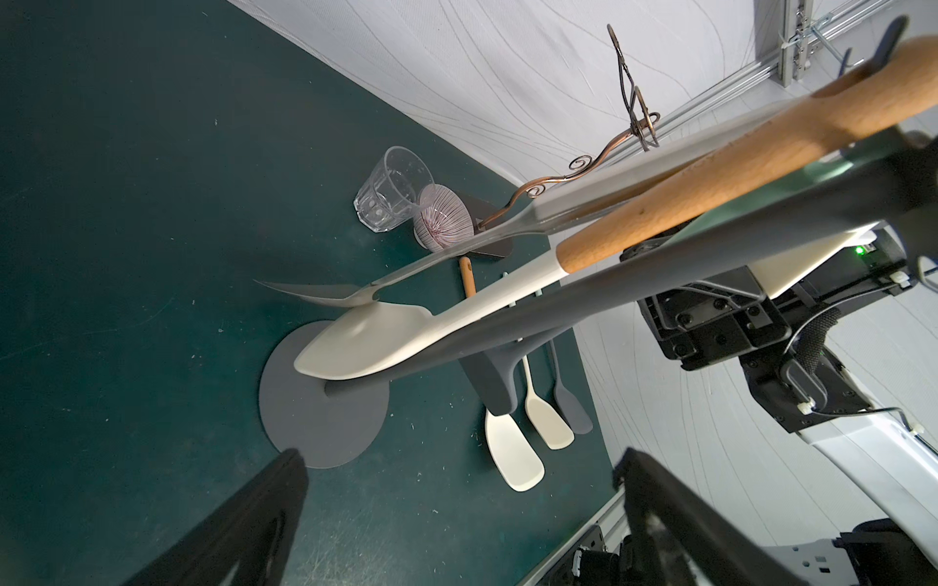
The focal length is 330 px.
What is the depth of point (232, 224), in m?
0.329
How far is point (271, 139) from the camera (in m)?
0.392
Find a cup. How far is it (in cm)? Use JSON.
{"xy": [389, 194], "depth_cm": 40.4}
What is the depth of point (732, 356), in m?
0.196
